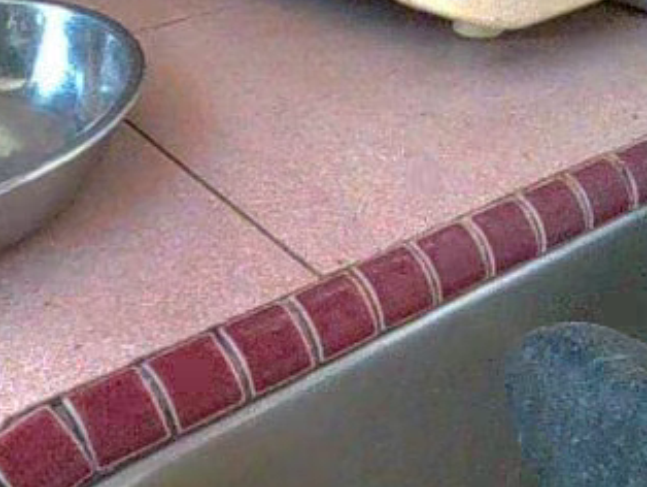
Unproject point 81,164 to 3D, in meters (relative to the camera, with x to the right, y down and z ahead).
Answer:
(-0.067, -0.022, 0.224)

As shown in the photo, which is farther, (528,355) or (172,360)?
(172,360)

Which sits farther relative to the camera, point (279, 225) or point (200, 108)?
point (200, 108)

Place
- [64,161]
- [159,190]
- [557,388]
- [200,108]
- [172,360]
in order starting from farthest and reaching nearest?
[200,108], [159,190], [64,161], [172,360], [557,388]

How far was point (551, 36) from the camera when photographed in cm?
33.4

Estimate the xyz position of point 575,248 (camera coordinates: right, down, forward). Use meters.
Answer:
(0.071, 0.002, 0.247)

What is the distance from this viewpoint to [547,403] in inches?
3.77

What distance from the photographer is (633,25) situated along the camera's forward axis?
0.34 metres

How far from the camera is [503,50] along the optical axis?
0.32 metres

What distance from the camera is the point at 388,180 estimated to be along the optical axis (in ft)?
0.82

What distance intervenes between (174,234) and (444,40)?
0.506 ft

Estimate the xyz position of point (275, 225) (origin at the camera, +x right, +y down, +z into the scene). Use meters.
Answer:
(-0.014, -0.005, 0.231)

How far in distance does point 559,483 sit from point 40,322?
143mm

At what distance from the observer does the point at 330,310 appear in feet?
0.68

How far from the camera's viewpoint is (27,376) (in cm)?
18.2

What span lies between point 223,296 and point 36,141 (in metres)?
0.11

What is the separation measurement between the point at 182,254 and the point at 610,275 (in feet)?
0.43

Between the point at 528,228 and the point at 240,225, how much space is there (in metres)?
0.08

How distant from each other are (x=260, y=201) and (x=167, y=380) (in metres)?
0.08

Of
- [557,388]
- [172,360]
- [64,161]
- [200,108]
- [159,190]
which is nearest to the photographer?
[557,388]

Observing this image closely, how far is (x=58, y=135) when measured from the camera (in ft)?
0.89

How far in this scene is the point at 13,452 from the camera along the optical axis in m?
0.16

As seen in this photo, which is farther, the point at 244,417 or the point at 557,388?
the point at 244,417
